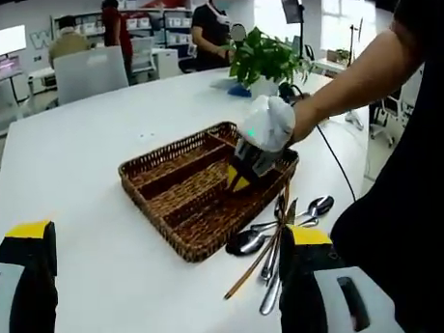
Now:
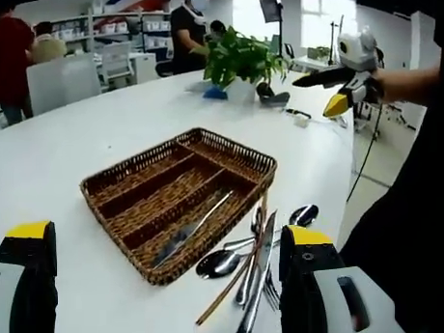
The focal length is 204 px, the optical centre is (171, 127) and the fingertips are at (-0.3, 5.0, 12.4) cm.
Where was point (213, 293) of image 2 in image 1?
[241, 269]
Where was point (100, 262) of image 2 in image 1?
[138, 239]
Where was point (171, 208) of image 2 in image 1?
[204, 192]
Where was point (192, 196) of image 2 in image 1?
[223, 183]
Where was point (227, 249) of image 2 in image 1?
[254, 230]
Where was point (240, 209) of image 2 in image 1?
[266, 196]
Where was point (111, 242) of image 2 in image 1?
[148, 222]
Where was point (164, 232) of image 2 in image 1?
[198, 214]
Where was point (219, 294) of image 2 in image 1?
[246, 270]
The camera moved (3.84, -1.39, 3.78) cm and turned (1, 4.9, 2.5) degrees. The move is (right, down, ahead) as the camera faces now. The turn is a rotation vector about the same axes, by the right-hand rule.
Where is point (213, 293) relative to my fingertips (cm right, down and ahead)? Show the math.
Match in image 1: (241, 269)
Lens distortion: too large to triangulate
Depth ≈ 20.8 cm
Right of the camera ≈ 5.8 cm
Down from the camera ≈ 22.9 cm
Offset = (right, down, depth) - fingertips = (5.8, 22.9, 20.8) - (-0.3, 5.0, 12.4) = (6.1, 17.9, 8.4) cm
Between the fingers? no
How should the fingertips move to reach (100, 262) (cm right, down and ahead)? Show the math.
Match in image 1: (138, 239)
Lens distortion: too large to triangulate
Depth ≈ 25.9 cm
Right of the camera ≈ -11.2 cm
Down from the camera ≈ 21.4 cm
Offset = (right, down, depth) - fingertips = (-11.2, 21.4, 25.9) - (-0.3, 5.0, 12.4) = (-10.9, 16.4, 13.5) cm
Between the fingers? no
